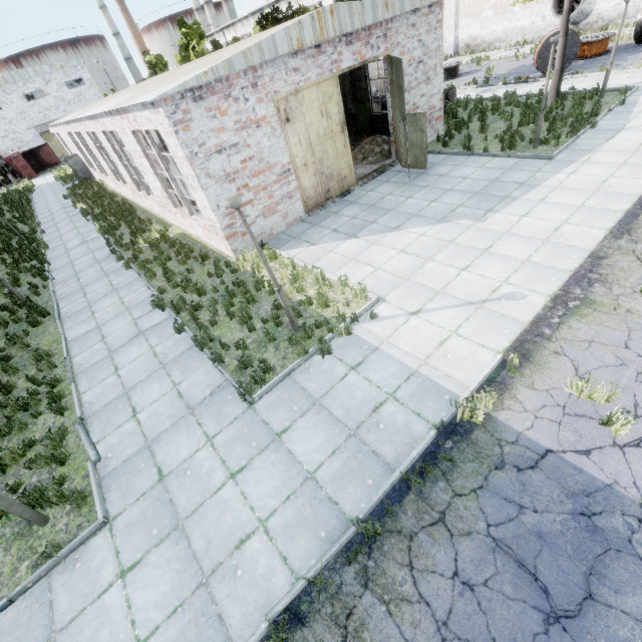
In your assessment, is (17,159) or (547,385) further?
(17,159)

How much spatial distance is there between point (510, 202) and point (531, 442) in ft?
26.3

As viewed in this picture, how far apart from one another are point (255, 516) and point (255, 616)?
118 centimetres

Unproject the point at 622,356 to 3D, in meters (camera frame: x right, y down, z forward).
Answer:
(5.13, 0.61, 5.46)

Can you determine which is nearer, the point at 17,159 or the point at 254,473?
the point at 254,473

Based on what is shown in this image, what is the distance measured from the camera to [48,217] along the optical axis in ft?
81.0

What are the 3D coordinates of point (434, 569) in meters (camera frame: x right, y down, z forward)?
(1.43, 3.12, 4.04)

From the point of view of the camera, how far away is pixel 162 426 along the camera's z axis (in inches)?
268

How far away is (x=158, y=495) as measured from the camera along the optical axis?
224 inches

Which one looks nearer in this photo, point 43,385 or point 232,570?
point 232,570

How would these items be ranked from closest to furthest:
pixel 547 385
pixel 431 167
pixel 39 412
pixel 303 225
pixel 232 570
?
pixel 232 570 → pixel 547 385 → pixel 39 412 → pixel 303 225 → pixel 431 167

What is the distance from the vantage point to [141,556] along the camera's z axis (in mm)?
5008

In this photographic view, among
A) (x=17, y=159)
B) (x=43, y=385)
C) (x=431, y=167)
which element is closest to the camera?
(x=43, y=385)

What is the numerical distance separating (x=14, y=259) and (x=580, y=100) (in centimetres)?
2885

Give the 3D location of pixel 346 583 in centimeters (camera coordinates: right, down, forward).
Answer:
(33, 339, 415)

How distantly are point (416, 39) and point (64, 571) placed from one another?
62.3 ft

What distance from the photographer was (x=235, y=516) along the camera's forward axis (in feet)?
16.8

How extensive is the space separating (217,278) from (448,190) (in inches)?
346

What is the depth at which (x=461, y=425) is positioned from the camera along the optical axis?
17.3ft

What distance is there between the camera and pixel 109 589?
4.78 meters

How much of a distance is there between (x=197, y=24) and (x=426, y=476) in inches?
1929

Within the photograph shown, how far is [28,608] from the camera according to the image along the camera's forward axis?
15.9 feet

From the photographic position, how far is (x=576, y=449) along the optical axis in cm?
457
